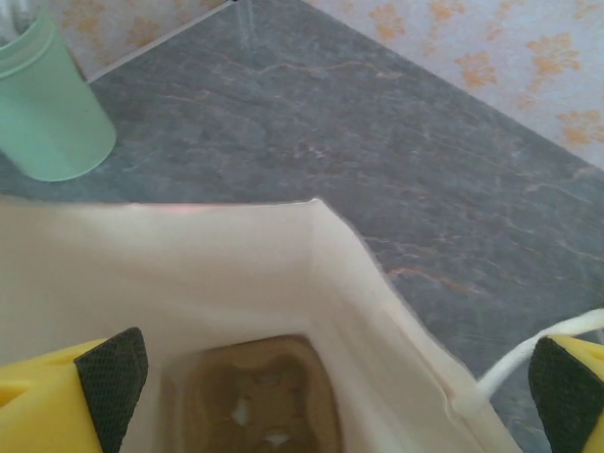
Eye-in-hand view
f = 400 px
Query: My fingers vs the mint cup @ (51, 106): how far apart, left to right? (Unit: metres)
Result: 0.259 to the left
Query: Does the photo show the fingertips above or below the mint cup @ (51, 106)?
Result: below
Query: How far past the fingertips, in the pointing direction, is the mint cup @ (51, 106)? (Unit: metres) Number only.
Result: 0.299
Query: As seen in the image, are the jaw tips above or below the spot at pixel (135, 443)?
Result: above
